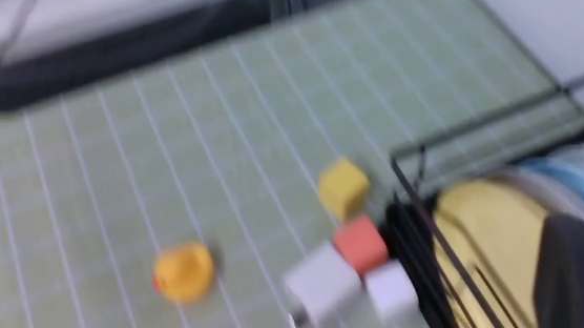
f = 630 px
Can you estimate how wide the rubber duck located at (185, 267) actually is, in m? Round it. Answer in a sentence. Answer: The rubber duck located at (185, 267) is approximately 0.05 m in width.
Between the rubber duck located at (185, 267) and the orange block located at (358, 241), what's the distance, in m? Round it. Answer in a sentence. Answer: The segment joining the rubber duck located at (185, 267) and the orange block located at (358, 241) has a length of 0.15 m.
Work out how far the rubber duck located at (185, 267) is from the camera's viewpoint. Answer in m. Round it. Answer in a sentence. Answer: The estimated depth of the rubber duck located at (185, 267) from the camera is 0.54 m.
